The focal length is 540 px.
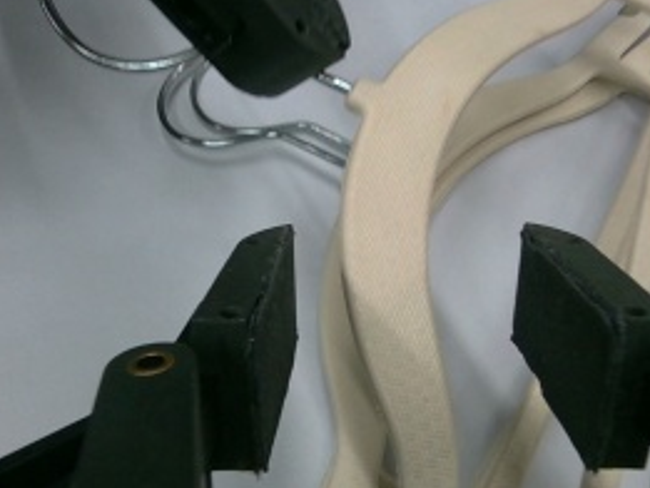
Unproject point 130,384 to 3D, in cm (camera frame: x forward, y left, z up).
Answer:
(6.5, 2.3, -1.6)

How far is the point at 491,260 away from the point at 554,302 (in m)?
0.063

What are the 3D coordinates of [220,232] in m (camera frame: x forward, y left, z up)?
(0.159, 0.030, 0.003)

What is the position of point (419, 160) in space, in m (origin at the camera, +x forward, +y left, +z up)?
(0.111, -0.020, 0.017)

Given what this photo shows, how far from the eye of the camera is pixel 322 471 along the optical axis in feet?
0.408

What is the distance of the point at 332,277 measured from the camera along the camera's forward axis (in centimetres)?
14.4

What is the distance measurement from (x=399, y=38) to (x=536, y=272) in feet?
0.426

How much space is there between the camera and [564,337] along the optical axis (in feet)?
0.264

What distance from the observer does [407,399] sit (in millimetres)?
97

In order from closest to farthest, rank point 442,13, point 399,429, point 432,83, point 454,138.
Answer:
point 399,429 → point 432,83 → point 454,138 → point 442,13

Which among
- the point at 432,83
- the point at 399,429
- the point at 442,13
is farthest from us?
the point at 442,13

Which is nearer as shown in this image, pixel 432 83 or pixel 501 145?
pixel 432 83

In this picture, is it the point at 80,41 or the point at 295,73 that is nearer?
the point at 295,73

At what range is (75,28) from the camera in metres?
0.213

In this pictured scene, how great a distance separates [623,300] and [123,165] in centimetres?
15.1

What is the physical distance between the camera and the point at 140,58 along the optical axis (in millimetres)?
200

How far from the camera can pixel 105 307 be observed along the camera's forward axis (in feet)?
0.496

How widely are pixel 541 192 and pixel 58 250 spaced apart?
0.465 feet

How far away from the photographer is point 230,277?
84 millimetres

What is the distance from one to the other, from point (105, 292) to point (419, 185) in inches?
3.72

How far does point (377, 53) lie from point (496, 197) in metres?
0.071

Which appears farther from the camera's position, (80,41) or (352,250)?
(80,41)

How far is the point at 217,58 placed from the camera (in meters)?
0.110
